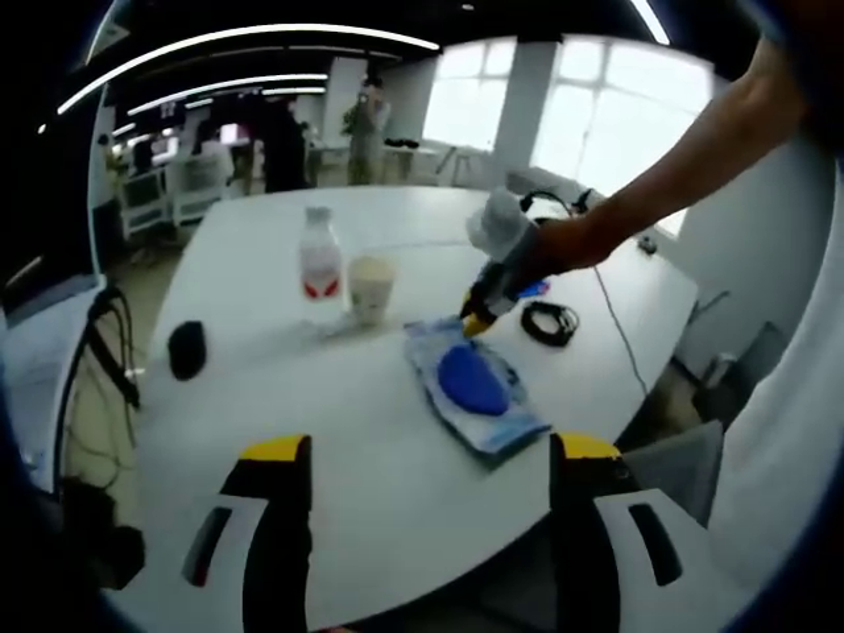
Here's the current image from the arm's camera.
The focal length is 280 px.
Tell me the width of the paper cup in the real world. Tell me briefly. 2.2 inches wide.
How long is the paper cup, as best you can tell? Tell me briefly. Maybe 3.9 inches.
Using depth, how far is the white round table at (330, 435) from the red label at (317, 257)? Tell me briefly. My estimate is 7.7 inches.
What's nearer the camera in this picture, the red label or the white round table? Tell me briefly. It's the white round table.
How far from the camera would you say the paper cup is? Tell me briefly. It's about 14.1 inches away.
